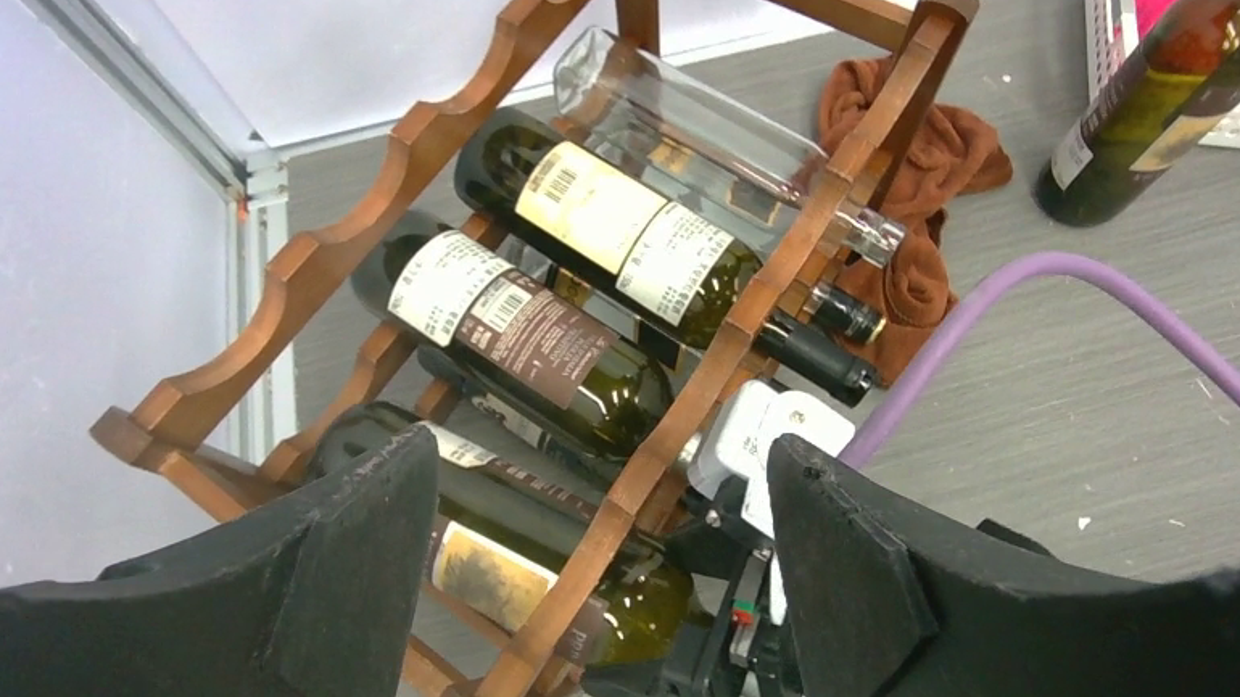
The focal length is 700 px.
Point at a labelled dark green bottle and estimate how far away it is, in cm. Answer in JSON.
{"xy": [585, 385], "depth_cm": 38.6}
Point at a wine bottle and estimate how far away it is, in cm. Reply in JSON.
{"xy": [1221, 37], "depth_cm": 42.9}
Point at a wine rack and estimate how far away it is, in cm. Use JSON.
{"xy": [153, 437], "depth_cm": 31.4}
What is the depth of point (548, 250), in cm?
43.6
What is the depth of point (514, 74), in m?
0.411
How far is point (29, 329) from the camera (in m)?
0.448
